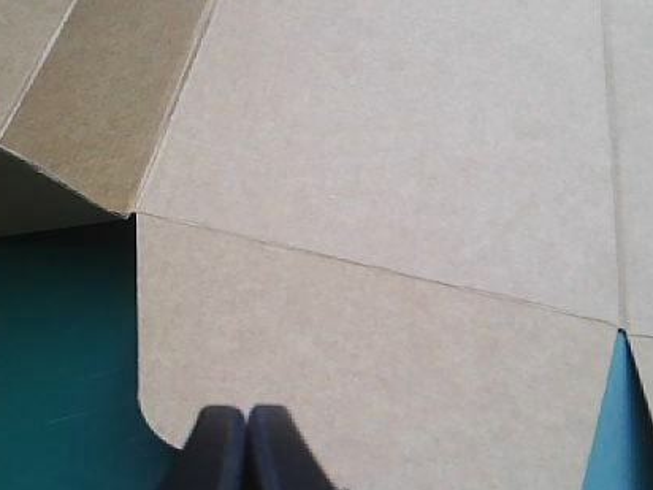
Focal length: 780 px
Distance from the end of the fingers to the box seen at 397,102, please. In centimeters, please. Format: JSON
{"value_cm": 27.0}
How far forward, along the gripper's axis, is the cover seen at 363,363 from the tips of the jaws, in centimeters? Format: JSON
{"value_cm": 14.3}
